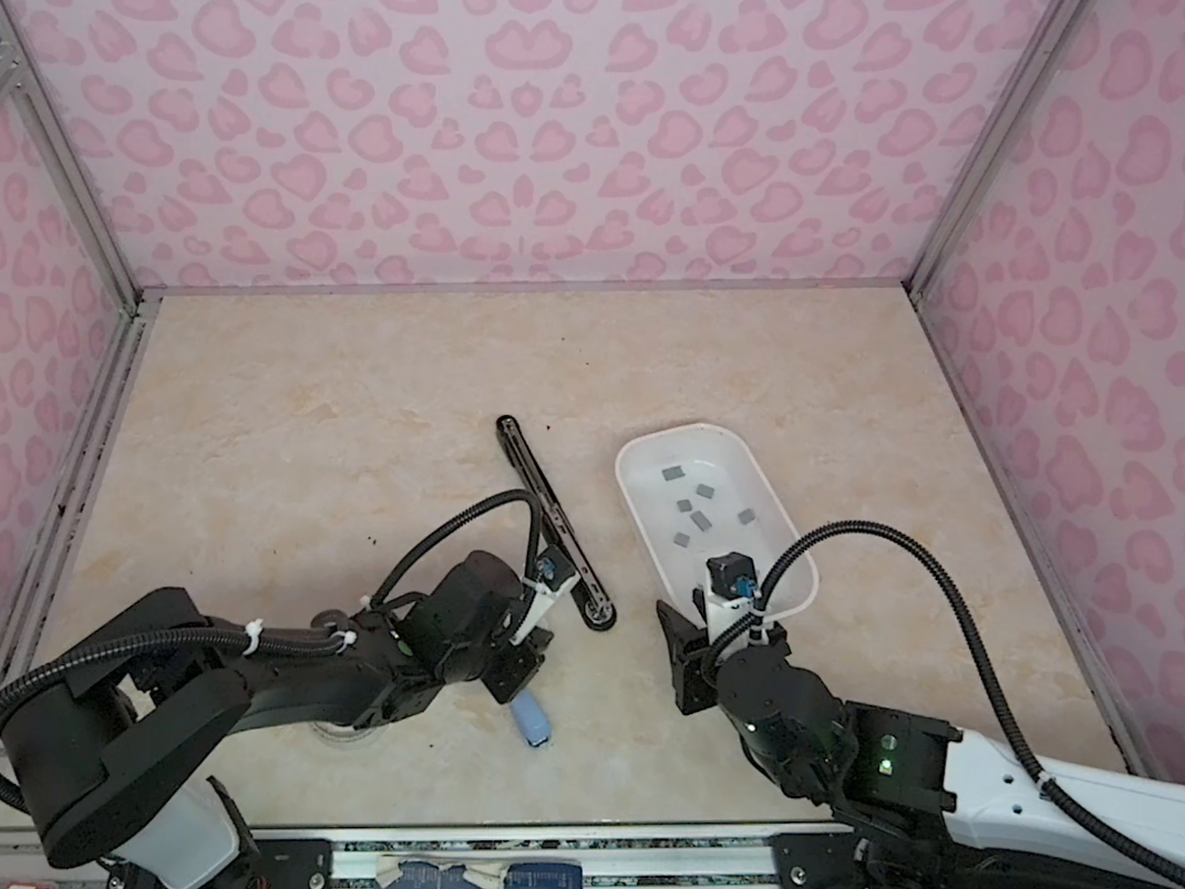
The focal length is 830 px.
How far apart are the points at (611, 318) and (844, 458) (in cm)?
36.1
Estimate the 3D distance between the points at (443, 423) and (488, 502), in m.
0.419
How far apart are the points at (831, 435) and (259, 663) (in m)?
0.819
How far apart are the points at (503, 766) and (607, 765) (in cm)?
10.3
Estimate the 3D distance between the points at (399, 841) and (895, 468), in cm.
71.9
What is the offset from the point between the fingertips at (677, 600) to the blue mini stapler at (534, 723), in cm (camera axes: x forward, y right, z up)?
0.9, -13.8, -12.3
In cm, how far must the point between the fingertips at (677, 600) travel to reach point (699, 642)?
8.6
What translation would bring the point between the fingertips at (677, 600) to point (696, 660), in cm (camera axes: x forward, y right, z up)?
-10.7, -0.9, -1.9
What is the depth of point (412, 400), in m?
1.110
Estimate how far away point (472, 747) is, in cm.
82.7
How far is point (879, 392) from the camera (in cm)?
111.8
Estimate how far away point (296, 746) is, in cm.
83.3
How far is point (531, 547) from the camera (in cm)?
75.4
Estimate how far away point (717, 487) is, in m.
1.009
